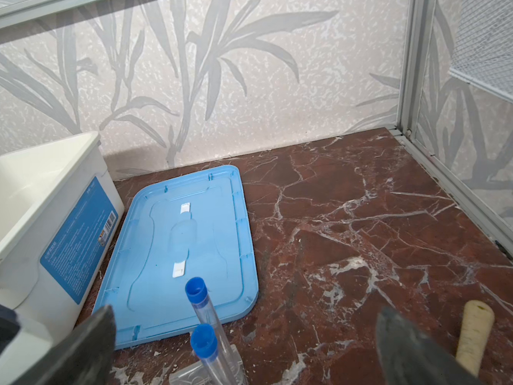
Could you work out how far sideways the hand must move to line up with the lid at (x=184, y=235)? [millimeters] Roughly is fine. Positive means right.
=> -101
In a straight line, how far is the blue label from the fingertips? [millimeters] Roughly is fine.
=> 404
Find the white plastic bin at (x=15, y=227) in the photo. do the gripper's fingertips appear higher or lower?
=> lower
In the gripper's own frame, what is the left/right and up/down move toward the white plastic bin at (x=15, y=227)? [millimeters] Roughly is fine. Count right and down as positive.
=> (-264, 107)
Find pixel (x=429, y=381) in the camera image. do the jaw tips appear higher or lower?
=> higher
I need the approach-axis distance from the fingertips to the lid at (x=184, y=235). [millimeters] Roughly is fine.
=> 310
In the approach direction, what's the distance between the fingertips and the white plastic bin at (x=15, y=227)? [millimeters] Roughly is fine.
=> 184
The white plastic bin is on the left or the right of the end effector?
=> left
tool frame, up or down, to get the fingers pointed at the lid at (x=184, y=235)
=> down
